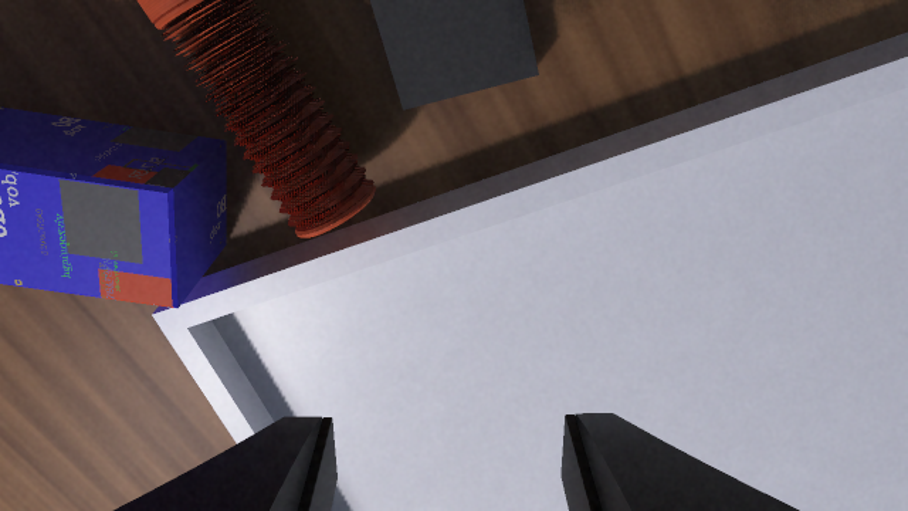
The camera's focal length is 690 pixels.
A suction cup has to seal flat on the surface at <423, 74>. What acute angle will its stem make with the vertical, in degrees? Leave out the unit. 0
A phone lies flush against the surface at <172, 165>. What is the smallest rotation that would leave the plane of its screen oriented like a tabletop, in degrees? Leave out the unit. 90
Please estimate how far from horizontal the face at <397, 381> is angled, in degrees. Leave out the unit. 0
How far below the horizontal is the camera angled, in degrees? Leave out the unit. 64
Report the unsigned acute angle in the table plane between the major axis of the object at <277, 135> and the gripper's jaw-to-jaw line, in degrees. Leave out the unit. 63
